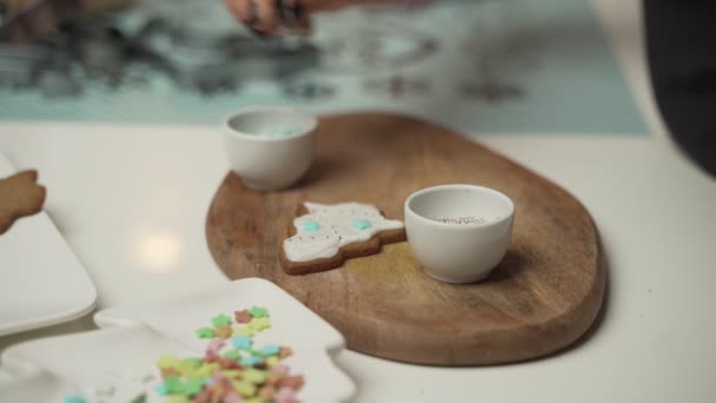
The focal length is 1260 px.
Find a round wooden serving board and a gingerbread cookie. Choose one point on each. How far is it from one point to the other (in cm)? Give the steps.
Round wooden serving board: at (393, 279), depth ≈ 81.1 cm
Gingerbread cookie: at (336, 236), depth ≈ 84.5 cm
Difference in the image plane ≈ 4.6 cm
Depth difference = 84.5 − 81.1 = 3.4 cm
Distance = √(difference in the image plane² + depth difference²) = √(4.6² + 3.4²) = 5.7 cm
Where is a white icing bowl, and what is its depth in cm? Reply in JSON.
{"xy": [458, 230], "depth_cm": 77.0}
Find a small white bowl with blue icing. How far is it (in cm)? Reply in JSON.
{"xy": [270, 145], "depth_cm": 92.0}
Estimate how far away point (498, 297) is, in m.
0.792
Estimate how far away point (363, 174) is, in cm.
98.8
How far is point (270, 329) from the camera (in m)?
0.753
